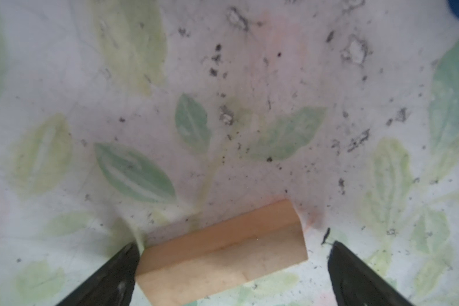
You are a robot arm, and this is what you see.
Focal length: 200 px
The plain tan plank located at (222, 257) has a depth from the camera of 8.6 cm.
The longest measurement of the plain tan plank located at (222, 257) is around 7.5 cm.
